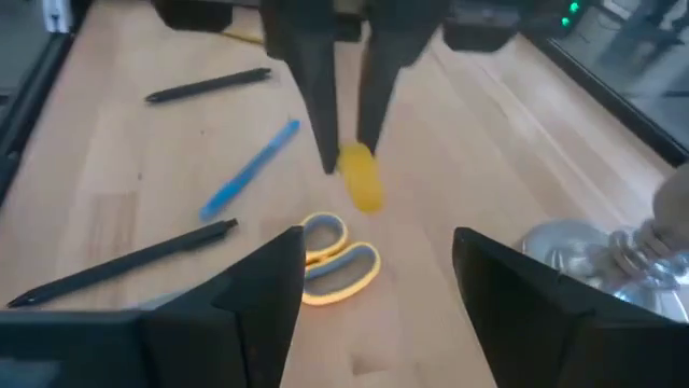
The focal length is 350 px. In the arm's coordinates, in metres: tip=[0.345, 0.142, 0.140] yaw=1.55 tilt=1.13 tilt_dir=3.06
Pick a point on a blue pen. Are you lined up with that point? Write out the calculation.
Blue pen: at (250, 166)
Where the gripper would land if lowered straight down: below the image
Error right in the image ≈ -0.081 m
Error up in the image ≈ 0.180 m
Image right, in the arm's axes = (cos(yaw), sin(yaw)) = (cos(1.55), sin(1.55)) = (0.021, 1.000)
Image up, in the arm's axes = (-sin(yaw), cos(yaw)) = (-1.000, 0.021)
Move = error right * image right + error up * image up = -0.081 * (0.021, 1.000) + 0.180 * (-1.000, 0.021) = (-0.182, -0.077) m
Target = tip + move = (0.345, 0.142) + (-0.182, -0.077) = (0.163, 0.065) m
Length of the move = sqrt((-0.182)^2 + (-0.077)^2) = 0.198 m
Lined up (within 0.02 m)? 0.198 >= 0.02, so no
